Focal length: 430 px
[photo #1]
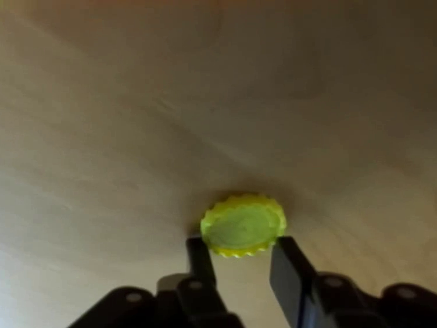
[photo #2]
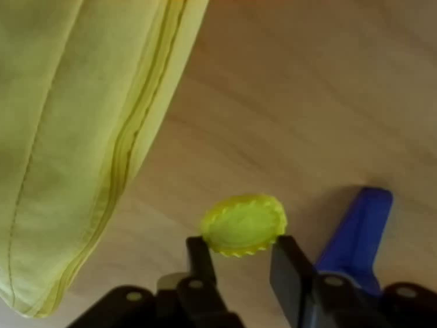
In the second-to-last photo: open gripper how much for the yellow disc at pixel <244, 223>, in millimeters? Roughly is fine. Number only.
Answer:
33
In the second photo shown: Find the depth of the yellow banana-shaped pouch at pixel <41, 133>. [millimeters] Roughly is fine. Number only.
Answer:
139
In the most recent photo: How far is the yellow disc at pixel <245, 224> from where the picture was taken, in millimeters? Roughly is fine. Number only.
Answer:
159
